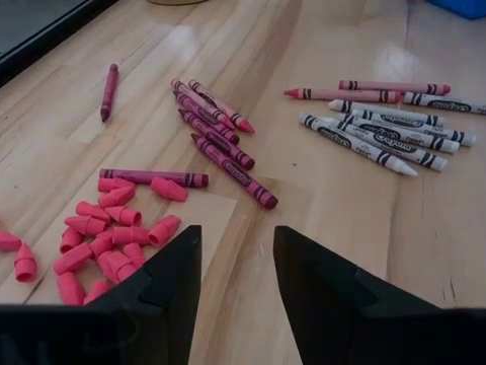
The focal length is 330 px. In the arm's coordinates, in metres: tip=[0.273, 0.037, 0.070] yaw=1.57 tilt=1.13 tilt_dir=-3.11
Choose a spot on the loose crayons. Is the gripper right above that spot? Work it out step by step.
Loose crayons: at (219, 132)
Where the gripper would land: (242, 328)
Gap right in the picture ≈ -0.008 m
Gap up in the picture ≈ 0.143 m
Picture right, in the arm's axes = (cos(yaw), sin(yaw)) = (cos(1.57), sin(1.57)) = (0.001, 1.000)
Picture up, in the arm's axes = (-sin(yaw), cos(yaw)) = (-1.000, 0.001)
Move = gap right × picture right + gap up × picture up = -0.008 × (0.001, 1.000) + 0.143 × (-1.000, 0.001) = (-0.143, -0.008) m
New position = tip + move = (0.273, 0.037) + (-0.143, -0.008) = (0.130, 0.029) m
Distance to move = √((-0.143)² + (-0.008)²) = 0.143 m
Lined up (within 0.02 m)? 0.143 ≥ 0.02, so no
